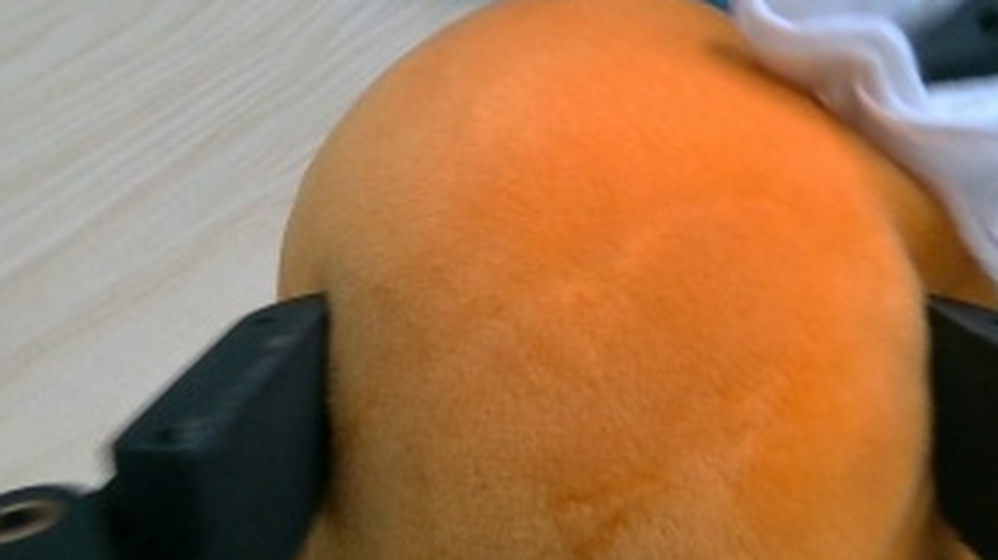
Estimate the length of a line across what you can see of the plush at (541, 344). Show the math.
Actual size ≈ 6.4 cm
Edges: (334, 344), (926, 344)
Apparent size = 926 − 334 = 592 px
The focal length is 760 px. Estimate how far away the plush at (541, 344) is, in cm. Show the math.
Depth = focal length × actual size ÷ apparent size = 760 × 6.4 ÷ 592 = 8.2 cm
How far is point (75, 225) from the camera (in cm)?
20.5
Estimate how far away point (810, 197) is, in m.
0.078
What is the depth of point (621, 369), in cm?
7.3
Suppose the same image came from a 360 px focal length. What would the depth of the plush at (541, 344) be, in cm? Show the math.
Depth = focal length × actual size ÷ apparent size = 360 × 6.4 ÷ 592 = 3.9 cm
